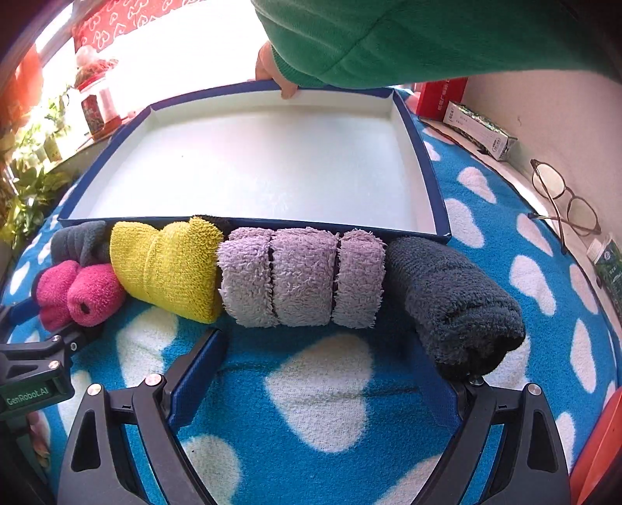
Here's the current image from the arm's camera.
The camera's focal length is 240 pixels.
### Estimate the true distance between the small carton at x=481, y=131 and the surface at x=210, y=411.
Options: 29.8cm | 20.6cm | 62.7cm | 43.3cm
43.3cm

### Report the point-to-point distance between the surface at x=411, y=253 and the surface at x=458, y=300.
Options: 3.6cm | 7.7cm
3.6cm

### What distance is the small carton at x=481, y=131 from the camera at?
Options: 38.6cm | 16.0cm | 59.9cm | 24.8cm
24.8cm

